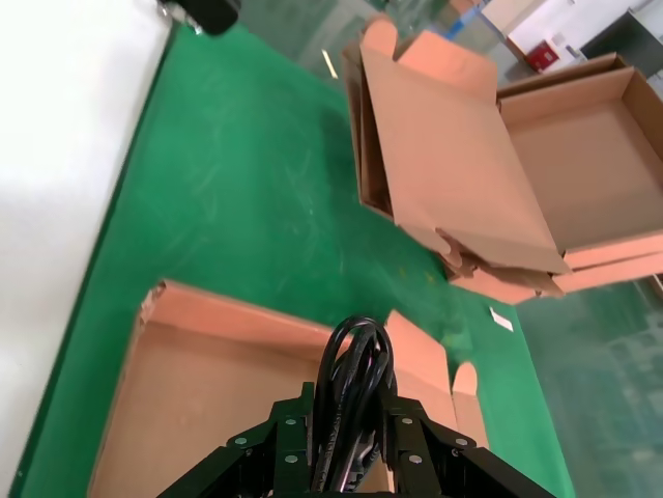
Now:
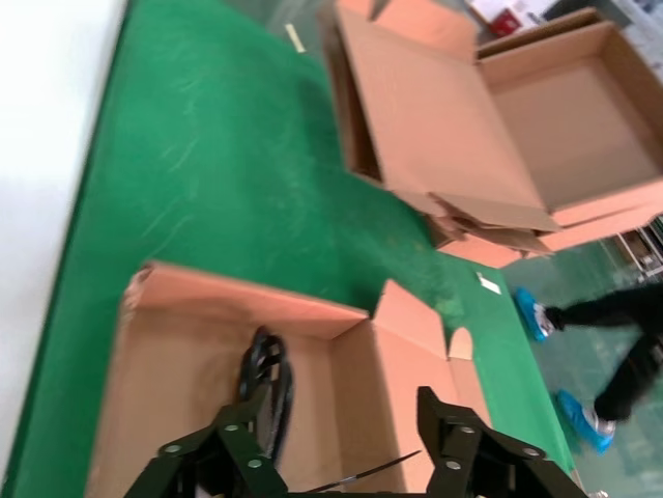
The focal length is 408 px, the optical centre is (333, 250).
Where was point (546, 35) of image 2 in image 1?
[567, 79]
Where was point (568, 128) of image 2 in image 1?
[586, 169]
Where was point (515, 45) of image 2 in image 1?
[536, 86]
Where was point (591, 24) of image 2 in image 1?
[614, 69]
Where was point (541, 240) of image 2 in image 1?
[553, 280]
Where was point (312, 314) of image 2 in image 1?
[314, 339]
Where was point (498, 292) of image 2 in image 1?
[511, 328]
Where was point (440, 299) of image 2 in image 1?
[448, 332]
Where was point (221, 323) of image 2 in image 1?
[227, 341]
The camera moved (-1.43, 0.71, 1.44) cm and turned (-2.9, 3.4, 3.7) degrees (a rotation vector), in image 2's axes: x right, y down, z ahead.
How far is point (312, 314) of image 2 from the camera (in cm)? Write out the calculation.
In image 1: (314, 339)
Lens distortion: small
With the camera's turn undone = (314, 339) rotated by (2.9, -3.4, -3.7) degrees = (295, 320)
Disparity in x = 295 - 312 = -17 px
Pixels from centre = 295 - 333 = -38 px
Depth = (focal length * move right - pixels from centre * move ahead) / disparity = (408 * (-1.43) - (-38) * 1.44) / (-17) = (-583.44 - (-54.72)) / (-17) = -528.72 / (-17) = 31.1 cm
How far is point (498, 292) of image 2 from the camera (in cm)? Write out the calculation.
In image 1: (511, 328)
Lens distortion: small
With the camera's turn undone = (511, 328) rotated by (2.9, -3.4, -3.7) degrees = (485, 295)
Disparity in x = 485 - 498 = -13 px
Pixels from centre = 485 - 333 = 152 px
Depth = (focal length * move right - pixels from centre * move ahead) / disparity = (408 * (-1.43) - 152 * 1.44) / (-13) = (-583.44 - 218.88) / (-13) = -802.32 / (-13) = 61.7 cm
